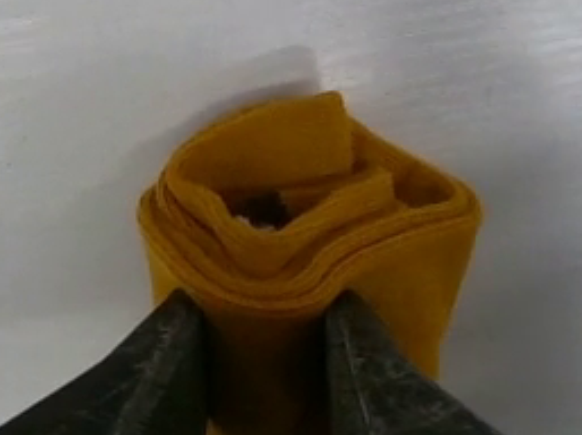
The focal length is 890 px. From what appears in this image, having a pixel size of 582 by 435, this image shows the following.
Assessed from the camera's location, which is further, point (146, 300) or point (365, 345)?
point (146, 300)

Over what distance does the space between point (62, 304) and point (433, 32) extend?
8.8cm

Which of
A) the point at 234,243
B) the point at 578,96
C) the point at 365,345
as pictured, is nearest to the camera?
the point at 365,345

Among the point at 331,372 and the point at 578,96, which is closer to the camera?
the point at 331,372

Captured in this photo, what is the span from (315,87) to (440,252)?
1.48 inches

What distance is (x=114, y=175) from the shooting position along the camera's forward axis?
0.163 m

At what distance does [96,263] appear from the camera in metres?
0.170

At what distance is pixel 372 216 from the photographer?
0.152 m

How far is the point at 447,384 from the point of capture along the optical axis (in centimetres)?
19.6

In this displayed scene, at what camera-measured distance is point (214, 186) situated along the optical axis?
0.505ft

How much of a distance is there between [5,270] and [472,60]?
0.316 feet

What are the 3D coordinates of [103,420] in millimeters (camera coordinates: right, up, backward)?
(-19, -21, -91)

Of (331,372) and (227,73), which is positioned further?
(227,73)

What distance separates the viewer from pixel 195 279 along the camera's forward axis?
14.1cm

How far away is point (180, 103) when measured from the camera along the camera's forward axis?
15.9 centimetres

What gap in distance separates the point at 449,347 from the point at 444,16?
72 mm

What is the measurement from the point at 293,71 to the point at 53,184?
0.048 metres

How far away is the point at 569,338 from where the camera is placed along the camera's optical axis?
0.196m

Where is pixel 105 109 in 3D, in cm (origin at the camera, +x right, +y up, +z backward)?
(-3.3, 1.9, -15.8)

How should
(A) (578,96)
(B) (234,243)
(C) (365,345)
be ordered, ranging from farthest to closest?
1. (A) (578,96)
2. (B) (234,243)
3. (C) (365,345)

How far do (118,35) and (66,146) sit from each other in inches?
0.88

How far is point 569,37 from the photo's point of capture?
16.6cm

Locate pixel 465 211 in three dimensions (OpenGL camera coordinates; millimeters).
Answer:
(31, 1, -156)
